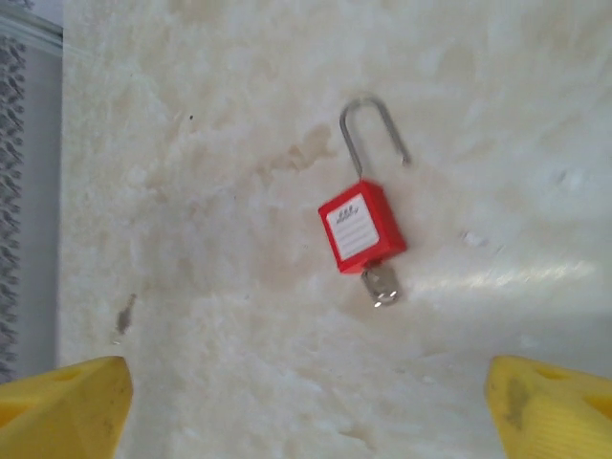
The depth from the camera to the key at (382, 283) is 23 cm.
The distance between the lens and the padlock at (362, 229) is 21 cm.
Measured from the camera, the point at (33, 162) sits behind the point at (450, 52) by 44 cm.
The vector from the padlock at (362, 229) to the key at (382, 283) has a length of 4 cm.
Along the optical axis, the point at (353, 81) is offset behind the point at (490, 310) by 6 cm.
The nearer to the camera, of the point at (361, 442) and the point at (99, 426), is the point at (99, 426).
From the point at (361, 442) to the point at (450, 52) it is 24 cm.
